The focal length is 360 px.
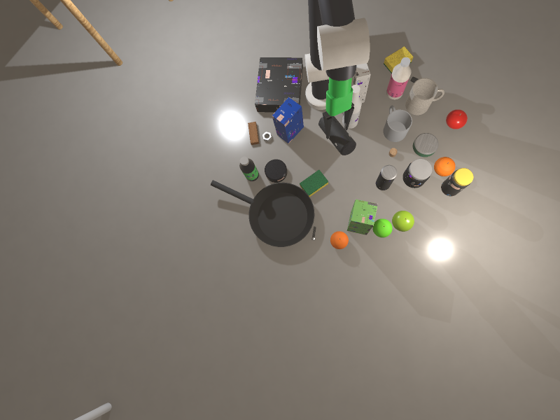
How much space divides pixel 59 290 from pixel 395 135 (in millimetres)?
1390

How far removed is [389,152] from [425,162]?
15.2 cm

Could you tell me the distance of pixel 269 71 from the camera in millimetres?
1438

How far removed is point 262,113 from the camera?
1466 millimetres

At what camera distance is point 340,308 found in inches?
49.63

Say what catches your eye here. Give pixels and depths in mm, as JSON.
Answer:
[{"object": "bottle", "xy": [248, 169], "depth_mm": 1289}, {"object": "can", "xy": [339, 136], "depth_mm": 1037}, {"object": "pan", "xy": [278, 213], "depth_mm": 1359}]

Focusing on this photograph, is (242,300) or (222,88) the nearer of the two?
(242,300)

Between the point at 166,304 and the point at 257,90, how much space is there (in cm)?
88.4

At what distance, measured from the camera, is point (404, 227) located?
124.3 cm

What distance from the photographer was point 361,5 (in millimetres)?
1529

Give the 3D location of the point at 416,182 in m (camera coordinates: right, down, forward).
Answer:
(0.475, -0.096, 1.259)

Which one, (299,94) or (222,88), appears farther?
(222,88)

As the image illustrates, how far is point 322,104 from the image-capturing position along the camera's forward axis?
1407 millimetres

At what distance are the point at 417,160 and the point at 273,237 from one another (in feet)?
1.883

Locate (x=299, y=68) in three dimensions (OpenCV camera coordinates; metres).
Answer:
(0.078, -0.557, 1.425)

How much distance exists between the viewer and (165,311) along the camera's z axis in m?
1.325

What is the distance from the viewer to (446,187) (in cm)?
126.4

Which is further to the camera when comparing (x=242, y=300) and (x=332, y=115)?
(x=242, y=300)
